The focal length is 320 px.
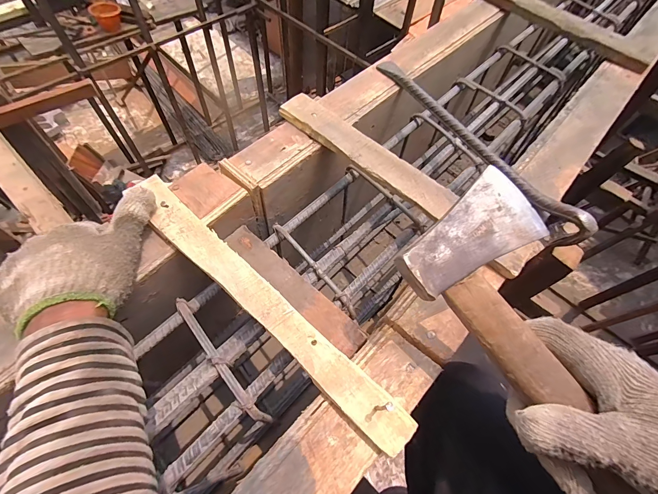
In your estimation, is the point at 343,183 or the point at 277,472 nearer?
the point at 277,472

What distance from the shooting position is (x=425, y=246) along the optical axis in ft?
0.734

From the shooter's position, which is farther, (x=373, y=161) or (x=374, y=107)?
(x=374, y=107)

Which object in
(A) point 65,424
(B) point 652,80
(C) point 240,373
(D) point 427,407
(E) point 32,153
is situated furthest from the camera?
(E) point 32,153

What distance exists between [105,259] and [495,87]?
99.5 cm

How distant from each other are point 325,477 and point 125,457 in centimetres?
14.0

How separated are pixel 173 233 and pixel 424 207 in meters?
0.266

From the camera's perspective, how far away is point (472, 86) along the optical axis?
583 millimetres

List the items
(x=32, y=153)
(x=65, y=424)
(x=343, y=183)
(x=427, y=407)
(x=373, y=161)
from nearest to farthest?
1. (x=65, y=424)
2. (x=427, y=407)
3. (x=373, y=161)
4. (x=343, y=183)
5. (x=32, y=153)

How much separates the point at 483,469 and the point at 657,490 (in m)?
0.139

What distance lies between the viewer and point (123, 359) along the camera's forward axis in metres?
0.248

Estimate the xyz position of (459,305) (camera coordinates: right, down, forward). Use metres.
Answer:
(0.092, 0.041, 0.225)

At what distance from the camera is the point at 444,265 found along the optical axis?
22.3cm

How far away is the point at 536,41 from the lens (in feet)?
2.709

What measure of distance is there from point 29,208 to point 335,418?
916 millimetres

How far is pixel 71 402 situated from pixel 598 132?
2.138 ft

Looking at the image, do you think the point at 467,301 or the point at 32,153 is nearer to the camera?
the point at 467,301

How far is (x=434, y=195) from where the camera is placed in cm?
36.8

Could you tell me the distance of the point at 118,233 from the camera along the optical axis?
0.294 meters

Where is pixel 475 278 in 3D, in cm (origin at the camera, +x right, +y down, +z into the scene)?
(10.3, 2.2, 22.6)

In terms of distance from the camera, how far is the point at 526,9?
0.592 meters

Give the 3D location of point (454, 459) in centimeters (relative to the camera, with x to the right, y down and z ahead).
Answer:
(12.0, 20.3, 30.6)

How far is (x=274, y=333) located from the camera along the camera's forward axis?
278 mm
